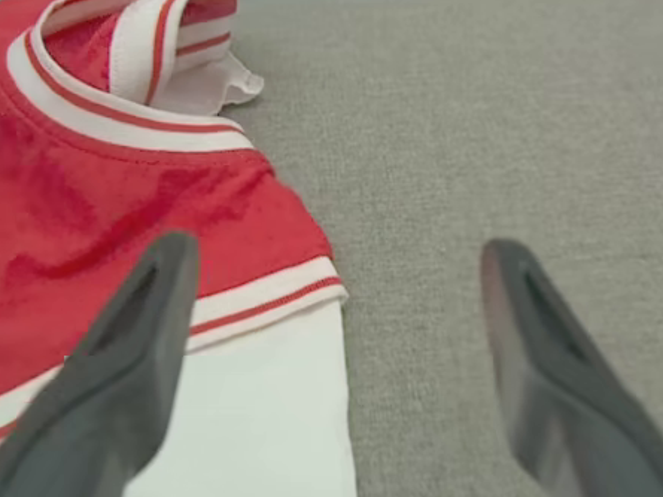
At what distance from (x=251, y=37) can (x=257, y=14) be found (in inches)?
1.35

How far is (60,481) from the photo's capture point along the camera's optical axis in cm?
6.9

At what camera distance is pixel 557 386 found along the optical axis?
0.265ft

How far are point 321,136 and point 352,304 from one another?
90 millimetres

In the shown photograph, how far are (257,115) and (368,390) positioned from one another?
145 millimetres

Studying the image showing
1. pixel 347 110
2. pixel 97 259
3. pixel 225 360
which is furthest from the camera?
pixel 347 110

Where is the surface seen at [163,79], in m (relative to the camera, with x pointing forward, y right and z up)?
(0.259, -0.060, 0.061)

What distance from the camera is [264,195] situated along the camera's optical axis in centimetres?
25.7

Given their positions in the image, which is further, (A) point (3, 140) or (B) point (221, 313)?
(A) point (3, 140)

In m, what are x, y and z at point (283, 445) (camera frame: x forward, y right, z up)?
(0.201, -0.013, -0.053)

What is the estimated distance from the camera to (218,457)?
0.199 m

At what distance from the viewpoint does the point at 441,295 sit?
0.237 metres

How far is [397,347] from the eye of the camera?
22.4 cm

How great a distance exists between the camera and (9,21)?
0.920 ft

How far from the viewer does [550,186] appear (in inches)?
10.65

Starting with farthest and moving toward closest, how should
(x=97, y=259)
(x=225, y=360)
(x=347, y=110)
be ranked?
1. (x=347, y=110)
2. (x=97, y=259)
3. (x=225, y=360)

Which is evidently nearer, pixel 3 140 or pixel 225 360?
pixel 225 360

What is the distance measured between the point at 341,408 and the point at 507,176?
11.7 cm

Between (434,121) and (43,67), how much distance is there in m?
0.151

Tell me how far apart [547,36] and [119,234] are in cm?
23.0

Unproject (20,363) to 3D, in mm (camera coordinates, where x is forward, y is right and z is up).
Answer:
(219, -92, -34)

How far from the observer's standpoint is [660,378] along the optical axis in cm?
21.4
